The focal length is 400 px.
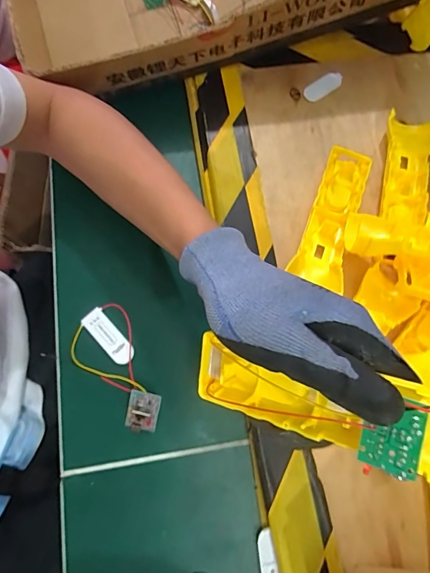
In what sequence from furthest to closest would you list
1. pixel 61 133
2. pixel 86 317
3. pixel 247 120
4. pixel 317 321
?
pixel 247 120, pixel 86 317, pixel 61 133, pixel 317 321

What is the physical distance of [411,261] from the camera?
0.348 metres

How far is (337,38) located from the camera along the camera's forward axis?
1.459ft

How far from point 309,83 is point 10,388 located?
0.459m

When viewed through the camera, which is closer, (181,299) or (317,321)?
(317,321)

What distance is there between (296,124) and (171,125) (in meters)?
0.138

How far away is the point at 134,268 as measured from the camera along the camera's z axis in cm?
38.8

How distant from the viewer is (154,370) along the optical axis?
1.232 ft

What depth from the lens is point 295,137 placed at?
41.5 cm

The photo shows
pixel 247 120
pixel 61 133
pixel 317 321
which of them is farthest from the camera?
pixel 247 120

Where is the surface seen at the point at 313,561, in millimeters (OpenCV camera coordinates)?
(75, 207, 321)

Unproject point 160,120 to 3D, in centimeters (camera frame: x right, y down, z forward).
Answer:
(-6.0, -18.5, 42.4)

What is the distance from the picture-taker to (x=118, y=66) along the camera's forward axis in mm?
361

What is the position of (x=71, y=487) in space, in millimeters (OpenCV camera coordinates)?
(-119, 164, 342)

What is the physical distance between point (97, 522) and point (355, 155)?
40.5 centimetres

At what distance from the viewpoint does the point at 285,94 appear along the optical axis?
0.424m

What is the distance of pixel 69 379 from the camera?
363mm

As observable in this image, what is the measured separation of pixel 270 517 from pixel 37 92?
0.397 m

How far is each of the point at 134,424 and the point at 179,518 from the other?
8.2 centimetres

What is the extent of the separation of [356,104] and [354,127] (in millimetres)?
26

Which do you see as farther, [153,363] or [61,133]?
[153,363]

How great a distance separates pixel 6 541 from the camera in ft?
1.433

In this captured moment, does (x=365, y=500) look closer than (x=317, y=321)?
No
